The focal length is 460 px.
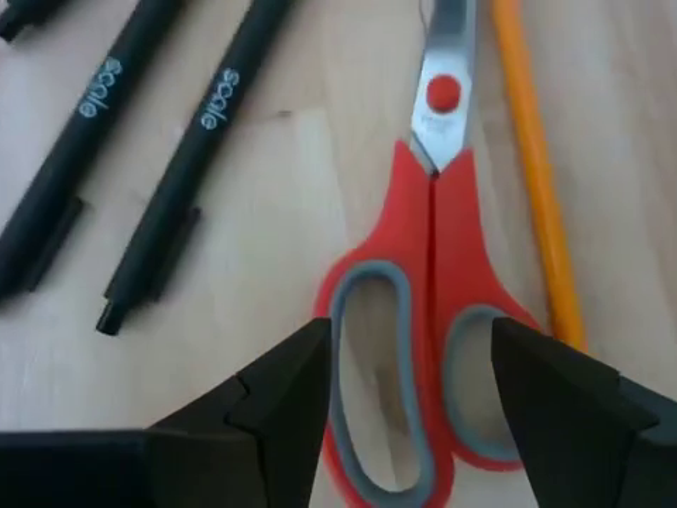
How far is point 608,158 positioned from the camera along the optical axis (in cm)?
13.6

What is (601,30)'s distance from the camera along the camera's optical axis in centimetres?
14.0

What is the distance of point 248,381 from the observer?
0.07 m

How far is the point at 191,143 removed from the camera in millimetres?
135

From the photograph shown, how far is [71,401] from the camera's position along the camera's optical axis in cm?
13.5

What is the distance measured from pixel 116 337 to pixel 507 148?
0.13 metres

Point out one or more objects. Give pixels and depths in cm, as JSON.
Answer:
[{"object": "orange pencil", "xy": [535, 182], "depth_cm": 13.3}, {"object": "red-handled scissors", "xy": [433, 198], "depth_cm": 13.1}]

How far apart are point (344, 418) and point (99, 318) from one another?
7.7 cm

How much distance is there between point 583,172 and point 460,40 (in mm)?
56

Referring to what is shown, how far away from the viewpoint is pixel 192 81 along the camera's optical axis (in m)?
0.14

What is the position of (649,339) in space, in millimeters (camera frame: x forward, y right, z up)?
(130, 94, -26)

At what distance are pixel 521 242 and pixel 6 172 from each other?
156 mm

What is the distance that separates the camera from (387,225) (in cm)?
13.2

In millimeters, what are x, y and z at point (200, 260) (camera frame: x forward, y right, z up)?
(138, -40, -2)

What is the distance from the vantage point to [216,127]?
13.6cm
